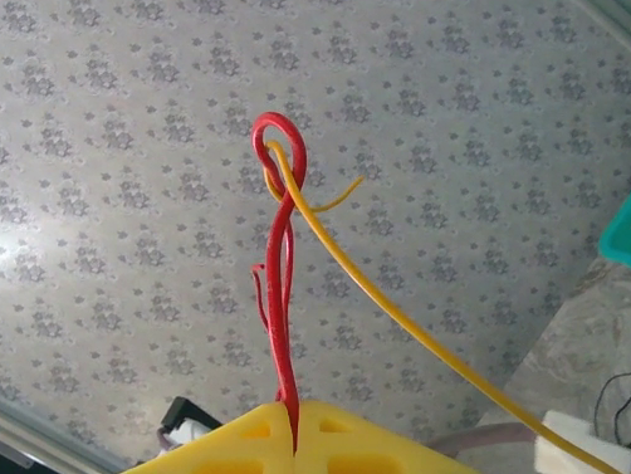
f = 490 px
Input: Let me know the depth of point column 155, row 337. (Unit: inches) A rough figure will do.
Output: 28 in
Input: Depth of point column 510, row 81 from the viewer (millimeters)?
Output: 767 mm
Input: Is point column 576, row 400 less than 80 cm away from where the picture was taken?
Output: yes
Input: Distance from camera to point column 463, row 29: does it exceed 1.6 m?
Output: no
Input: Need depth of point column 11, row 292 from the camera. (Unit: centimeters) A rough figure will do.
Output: 68 cm
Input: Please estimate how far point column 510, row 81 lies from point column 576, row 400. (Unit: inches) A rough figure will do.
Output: 18 in
